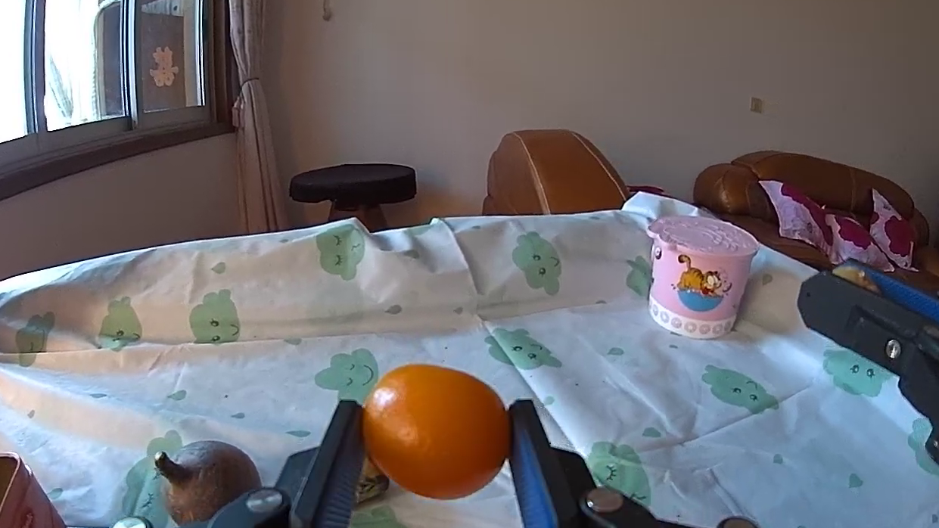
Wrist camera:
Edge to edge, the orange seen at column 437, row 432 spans 36 mm.
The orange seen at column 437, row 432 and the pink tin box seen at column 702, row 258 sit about 311 mm from each other.
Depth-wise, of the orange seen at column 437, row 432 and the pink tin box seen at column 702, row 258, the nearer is the orange.
